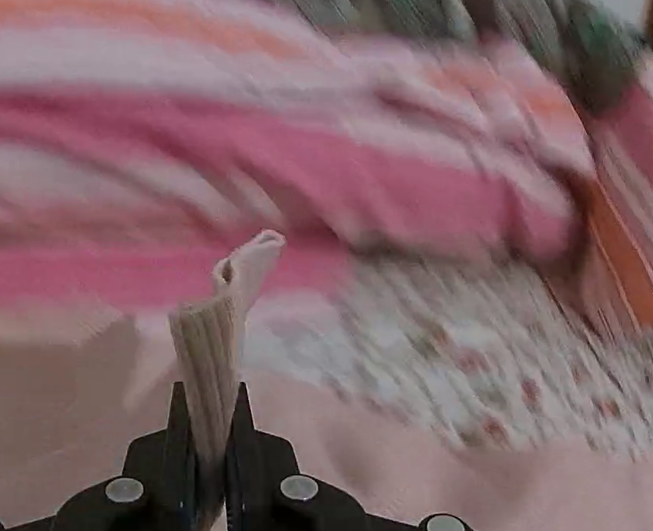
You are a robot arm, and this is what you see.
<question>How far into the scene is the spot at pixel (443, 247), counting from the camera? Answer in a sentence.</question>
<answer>The picture puts the spot at pixel (443, 247) at a depth of 42.4cm.</answer>
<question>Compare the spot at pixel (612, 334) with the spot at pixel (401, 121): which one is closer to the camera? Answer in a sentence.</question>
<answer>Measured from the camera, the closer of the spot at pixel (612, 334) and the spot at pixel (401, 121) is the spot at pixel (401, 121).</answer>
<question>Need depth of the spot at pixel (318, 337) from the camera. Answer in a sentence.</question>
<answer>The depth of the spot at pixel (318, 337) is 33.3cm.</answer>
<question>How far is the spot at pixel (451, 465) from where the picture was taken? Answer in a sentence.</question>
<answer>The distance from the camera to the spot at pixel (451, 465) is 26.5cm.</answer>
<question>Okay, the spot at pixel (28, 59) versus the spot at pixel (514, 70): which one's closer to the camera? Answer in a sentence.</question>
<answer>Of the spot at pixel (28, 59) and the spot at pixel (514, 70), the one in front from the camera's view is the spot at pixel (28, 59).</answer>
